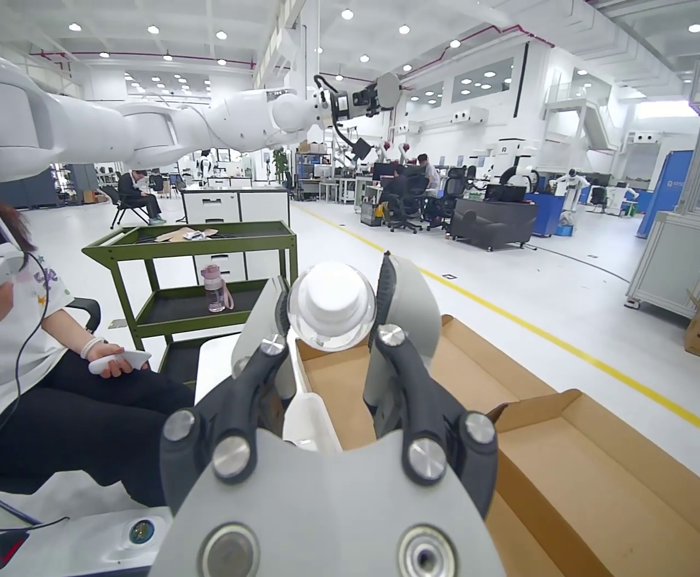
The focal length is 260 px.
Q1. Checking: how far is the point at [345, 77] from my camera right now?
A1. Its depth is about 253.1 inches.

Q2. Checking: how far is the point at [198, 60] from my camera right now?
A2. Its depth is about 229.4 inches.

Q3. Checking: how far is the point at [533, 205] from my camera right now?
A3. Its depth is about 128.6 inches.

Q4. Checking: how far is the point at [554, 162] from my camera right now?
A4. Its depth is about 200.0 inches.

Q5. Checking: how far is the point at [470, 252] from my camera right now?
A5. Its depth is about 129.6 inches.

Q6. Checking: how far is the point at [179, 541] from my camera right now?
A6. Its depth is about 1.7 inches.

